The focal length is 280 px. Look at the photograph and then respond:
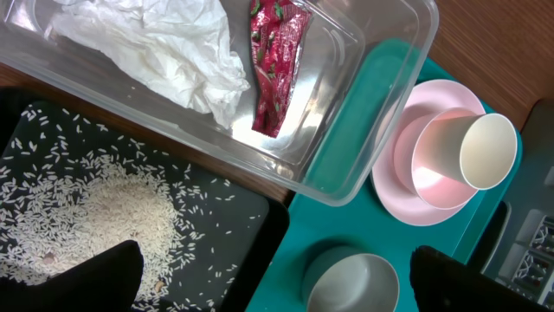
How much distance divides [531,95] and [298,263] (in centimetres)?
42.6

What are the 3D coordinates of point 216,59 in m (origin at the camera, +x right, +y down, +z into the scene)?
(-0.056, -0.088, 0.253)

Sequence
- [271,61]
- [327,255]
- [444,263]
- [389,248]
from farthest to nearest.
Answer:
1. [389,248]
2. [327,255]
3. [271,61]
4. [444,263]

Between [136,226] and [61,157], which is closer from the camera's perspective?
[61,157]

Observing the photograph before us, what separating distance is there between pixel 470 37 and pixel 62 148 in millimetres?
489

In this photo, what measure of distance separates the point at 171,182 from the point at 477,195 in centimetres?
42.8

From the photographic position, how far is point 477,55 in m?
0.38

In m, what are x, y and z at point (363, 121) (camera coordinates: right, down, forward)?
(0.085, -0.035, 0.282)

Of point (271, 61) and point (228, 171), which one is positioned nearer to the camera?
point (271, 61)

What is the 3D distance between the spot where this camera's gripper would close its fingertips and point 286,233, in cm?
24.6

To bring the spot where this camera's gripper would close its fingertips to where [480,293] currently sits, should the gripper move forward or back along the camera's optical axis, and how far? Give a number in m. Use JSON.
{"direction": "back", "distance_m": 0.030}

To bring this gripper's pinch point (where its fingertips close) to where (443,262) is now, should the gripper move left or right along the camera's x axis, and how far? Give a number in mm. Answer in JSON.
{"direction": "right", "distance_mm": 48}

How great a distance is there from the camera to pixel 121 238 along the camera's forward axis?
0.28 meters

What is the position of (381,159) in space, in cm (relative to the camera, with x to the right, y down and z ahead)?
(12.3, 0.3, 33.7)

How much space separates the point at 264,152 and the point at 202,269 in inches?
5.80

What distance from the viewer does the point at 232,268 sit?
323 mm

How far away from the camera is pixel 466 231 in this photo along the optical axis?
422 millimetres

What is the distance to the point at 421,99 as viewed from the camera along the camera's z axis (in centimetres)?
34.5

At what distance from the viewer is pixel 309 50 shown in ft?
0.99

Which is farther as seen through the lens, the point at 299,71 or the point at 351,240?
the point at 351,240

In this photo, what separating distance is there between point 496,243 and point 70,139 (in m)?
0.54

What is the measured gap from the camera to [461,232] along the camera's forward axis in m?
0.42

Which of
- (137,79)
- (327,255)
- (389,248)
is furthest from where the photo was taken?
(389,248)

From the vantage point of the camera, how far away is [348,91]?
1.026 feet

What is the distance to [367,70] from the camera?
30.8cm

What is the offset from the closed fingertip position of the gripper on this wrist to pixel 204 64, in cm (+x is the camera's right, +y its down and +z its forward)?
(-6.4, -11.4, 15.0)

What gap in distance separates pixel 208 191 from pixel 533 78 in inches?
19.40
